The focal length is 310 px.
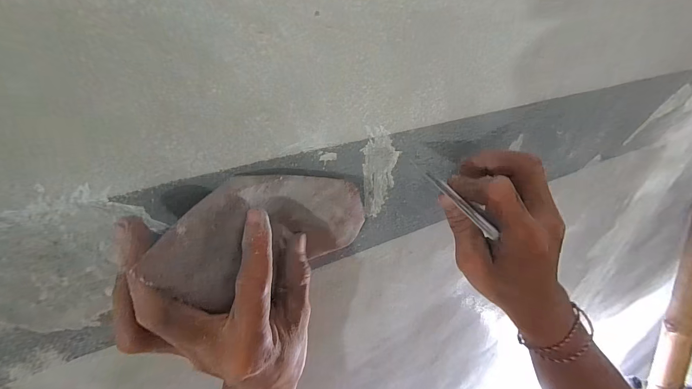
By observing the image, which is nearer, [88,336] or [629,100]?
[88,336]

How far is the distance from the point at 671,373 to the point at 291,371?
1027 mm

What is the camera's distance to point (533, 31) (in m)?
0.225

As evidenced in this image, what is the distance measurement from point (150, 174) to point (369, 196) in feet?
0.460

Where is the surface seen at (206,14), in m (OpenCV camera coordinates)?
(-0.061, -0.078, 0.135)

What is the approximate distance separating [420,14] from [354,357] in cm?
32.9

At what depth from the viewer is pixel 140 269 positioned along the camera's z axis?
0.467 ft

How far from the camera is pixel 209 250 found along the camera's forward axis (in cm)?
16.3

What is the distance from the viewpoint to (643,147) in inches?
15.99

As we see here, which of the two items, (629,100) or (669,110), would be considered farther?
(669,110)

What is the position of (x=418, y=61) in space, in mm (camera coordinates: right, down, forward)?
(45, -84, 194)

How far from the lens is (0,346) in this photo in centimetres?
16.7

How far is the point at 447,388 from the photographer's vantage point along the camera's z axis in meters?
0.551

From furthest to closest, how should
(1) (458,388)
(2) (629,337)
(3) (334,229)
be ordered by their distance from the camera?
(2) (629,337), (1) (458,388), (3) (334,229)

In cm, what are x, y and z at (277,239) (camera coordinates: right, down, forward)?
(-4.6, 3.1, 21.1)

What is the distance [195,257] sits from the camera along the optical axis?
15.7 cm

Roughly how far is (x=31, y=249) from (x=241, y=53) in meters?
0.138

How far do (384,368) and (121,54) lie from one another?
413mm

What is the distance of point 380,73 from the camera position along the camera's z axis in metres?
0.187

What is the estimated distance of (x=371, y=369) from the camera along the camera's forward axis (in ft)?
1.238

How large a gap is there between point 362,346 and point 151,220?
26.3cm

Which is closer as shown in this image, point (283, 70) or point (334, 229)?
point (283, 70)

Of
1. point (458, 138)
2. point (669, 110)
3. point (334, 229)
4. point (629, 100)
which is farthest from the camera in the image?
point (669, 110)
